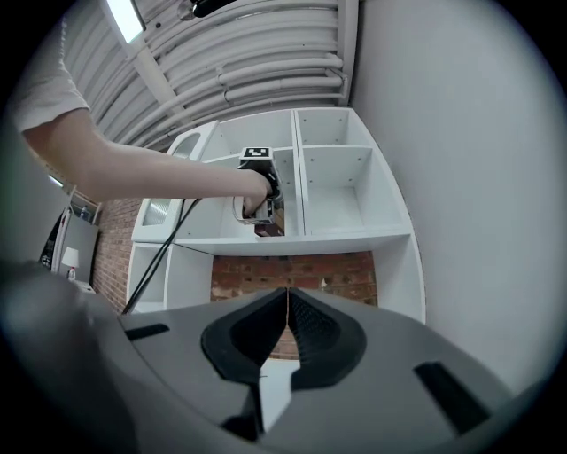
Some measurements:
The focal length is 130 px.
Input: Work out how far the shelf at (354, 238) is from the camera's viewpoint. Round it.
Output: Around 30cm.
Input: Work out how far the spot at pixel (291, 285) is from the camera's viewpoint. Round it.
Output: Around 55cm.
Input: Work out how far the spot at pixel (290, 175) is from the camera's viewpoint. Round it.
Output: Around 55cm.
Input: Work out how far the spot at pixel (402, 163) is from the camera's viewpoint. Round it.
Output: Around 60cm.
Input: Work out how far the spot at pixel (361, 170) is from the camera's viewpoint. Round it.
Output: Around 50cm.
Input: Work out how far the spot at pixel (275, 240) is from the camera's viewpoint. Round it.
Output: Around 31cm.
